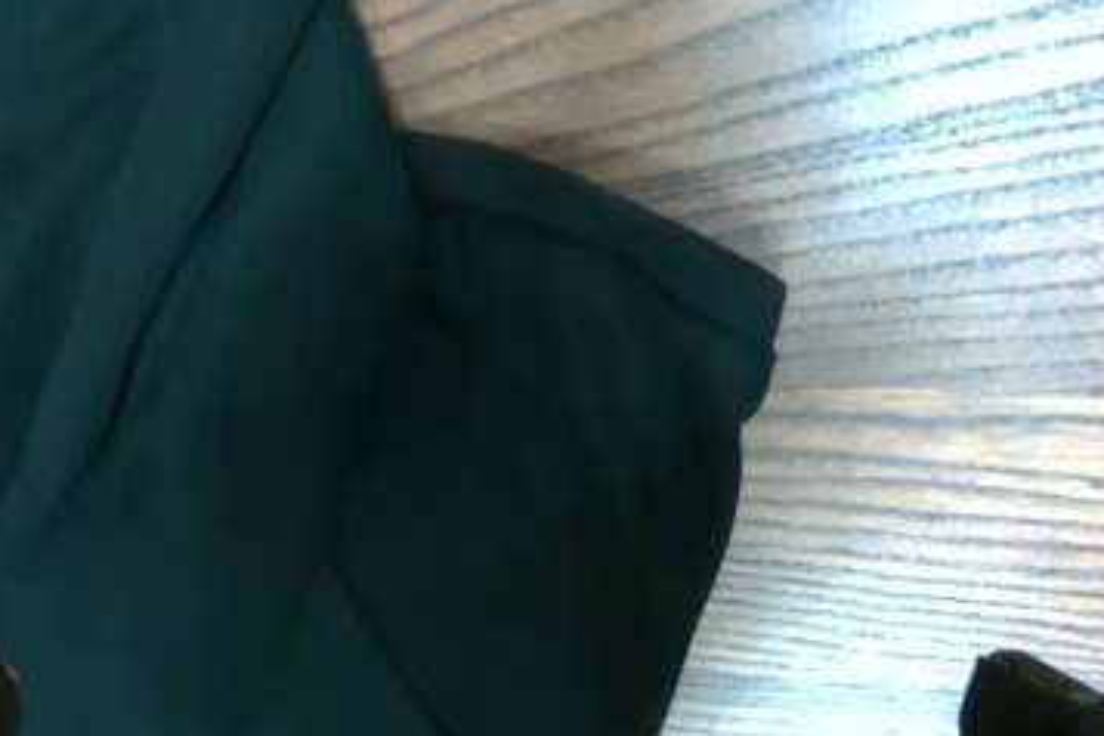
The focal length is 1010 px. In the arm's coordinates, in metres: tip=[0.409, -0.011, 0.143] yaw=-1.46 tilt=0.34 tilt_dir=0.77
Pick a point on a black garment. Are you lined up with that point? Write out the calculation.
Black garment: at (57, 347)
Going straight down, the gripper lands at: (616, 371)
Offset right in the image ≈ -0.131 m
Offset up in the image ≈ 0.002 m
Image right, in the arm's axes = (cos(yaw), sin(yaw)) = (cos(-1.46), sin(-1.46)) = (0.111, -0.994)
Image up, in the arm's axes = (-sin(yaw), cos(yaw)) = (0.994, 0.111)
Move = offset right · image right + offset up · image up = -0.131 · (0.111, -0.994) + 0.002 · (0.994, 0.111) = (-0.013, 0.130) m
Goal = tip + move = (0.409, -0.011) + (-0.013, 0.130) = (0.396, 0.119) m
Distance to move = √((-0.013)² + 0.130²) = 0.131 m
Lined up (within 0.02 m)? 0.131 ≥ 0.02, so no
